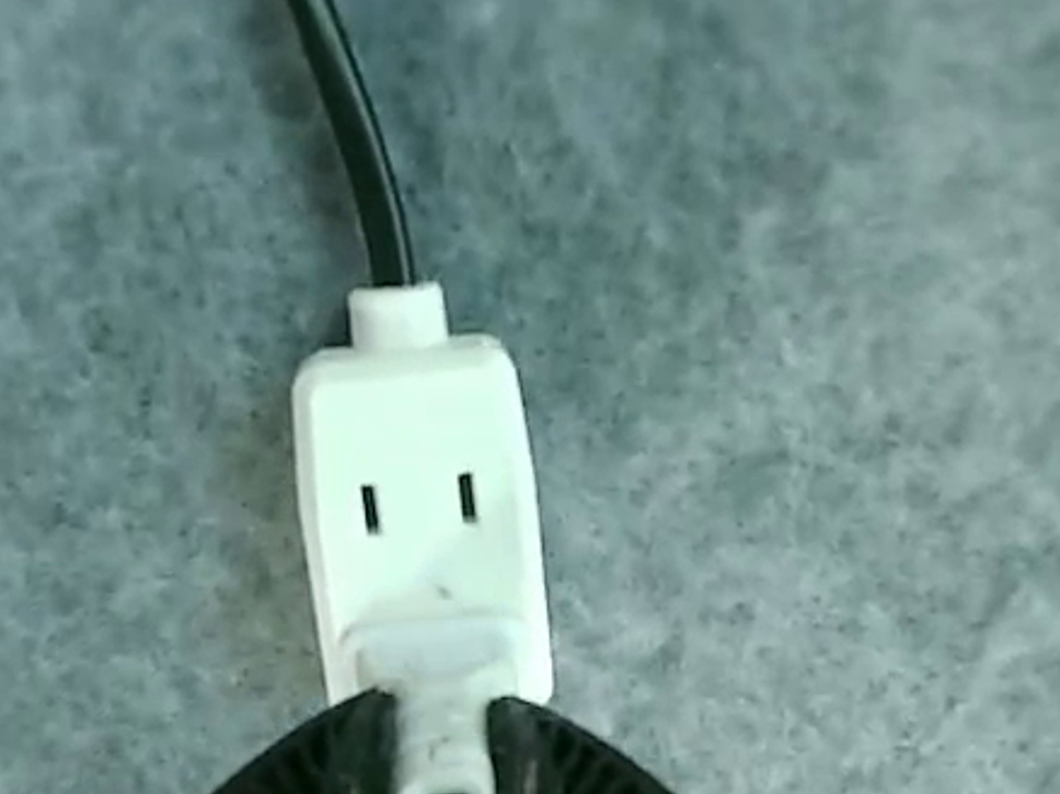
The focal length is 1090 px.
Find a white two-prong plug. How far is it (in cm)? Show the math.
Pixel: (417, 497)
Endpoints: (394, 288), (450, 793)
Size in pixels = √((450 - 394)² + (793 - 288)²) = 508 px
Physical size ≈ 5.3 cm
Depth = focal length · physical size / size in pixels = 1090 · 5.3 / 508 = 11.4 cm
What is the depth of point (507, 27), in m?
0.109
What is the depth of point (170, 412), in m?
0.122
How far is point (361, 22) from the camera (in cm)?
10.9
